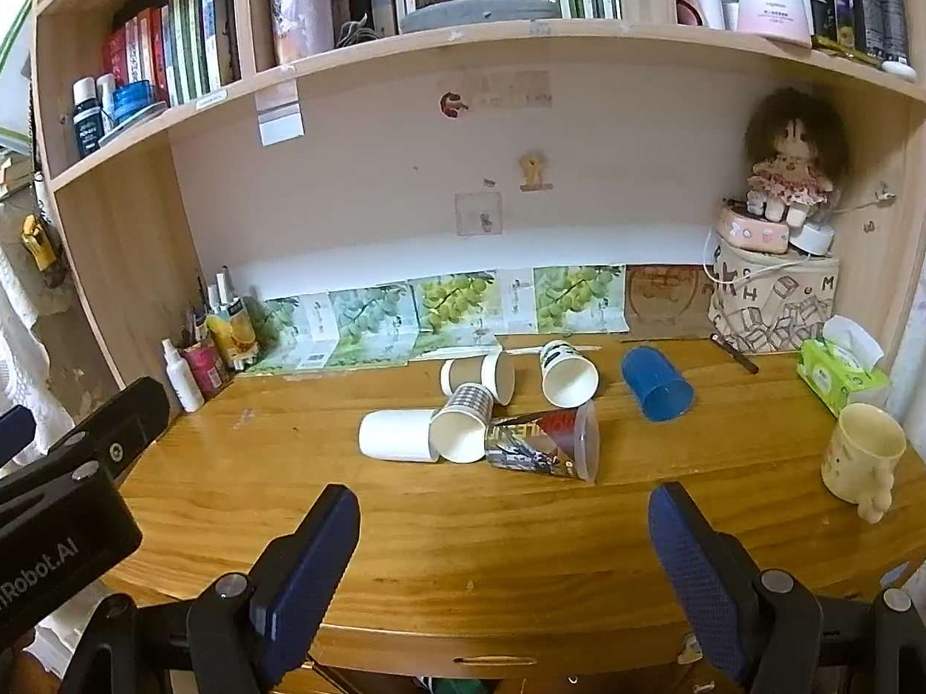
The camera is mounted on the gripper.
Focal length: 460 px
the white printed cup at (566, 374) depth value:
583 mm.
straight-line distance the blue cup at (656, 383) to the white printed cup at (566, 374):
117 mm.
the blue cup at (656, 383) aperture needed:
60 mm.
